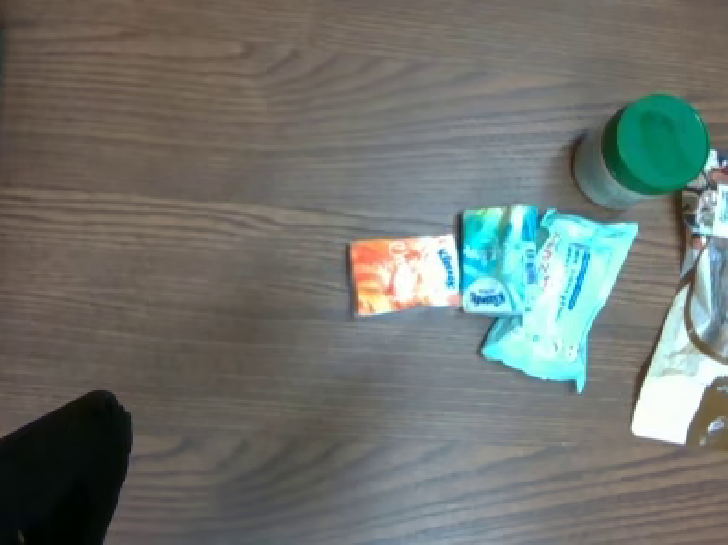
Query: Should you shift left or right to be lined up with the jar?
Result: right
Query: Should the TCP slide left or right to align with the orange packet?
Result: left
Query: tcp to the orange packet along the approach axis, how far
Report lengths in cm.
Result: 28.1
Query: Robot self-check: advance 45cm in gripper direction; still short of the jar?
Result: no
